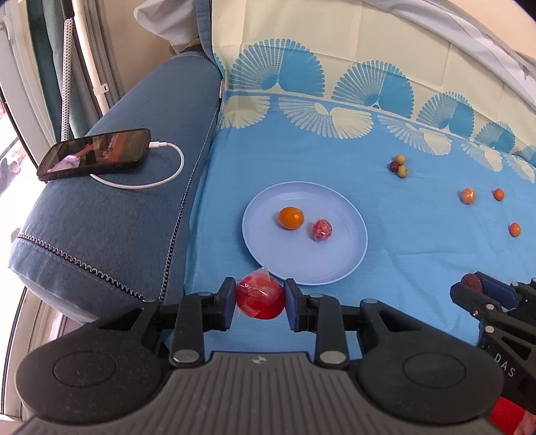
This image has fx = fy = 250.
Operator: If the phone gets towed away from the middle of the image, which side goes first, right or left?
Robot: left
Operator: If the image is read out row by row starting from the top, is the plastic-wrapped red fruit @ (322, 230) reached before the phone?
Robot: no
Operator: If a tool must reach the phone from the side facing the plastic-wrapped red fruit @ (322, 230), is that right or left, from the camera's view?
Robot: right
